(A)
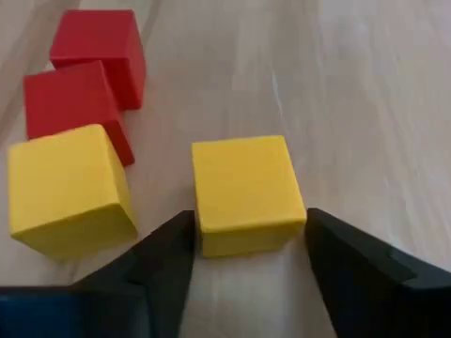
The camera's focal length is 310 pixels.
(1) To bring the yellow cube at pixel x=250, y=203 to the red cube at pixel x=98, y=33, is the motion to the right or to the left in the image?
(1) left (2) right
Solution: 1
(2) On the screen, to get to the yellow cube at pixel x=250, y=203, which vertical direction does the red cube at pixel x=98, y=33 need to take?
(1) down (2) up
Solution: 1
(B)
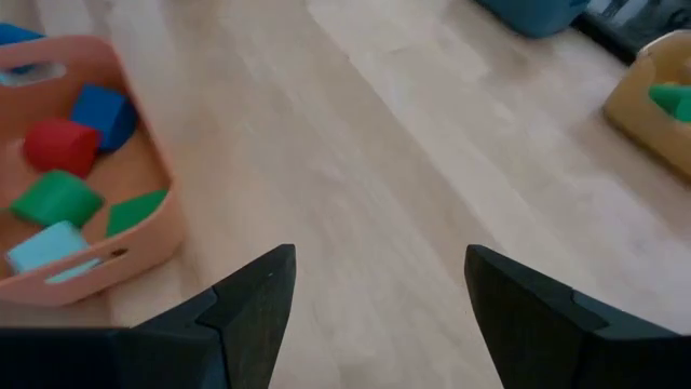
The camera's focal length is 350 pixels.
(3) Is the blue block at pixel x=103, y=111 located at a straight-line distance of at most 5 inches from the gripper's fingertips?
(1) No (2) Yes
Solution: 1
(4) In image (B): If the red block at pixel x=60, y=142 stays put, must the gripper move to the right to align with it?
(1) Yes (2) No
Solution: 2
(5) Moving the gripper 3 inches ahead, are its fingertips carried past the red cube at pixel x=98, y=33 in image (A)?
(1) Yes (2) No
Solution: 1
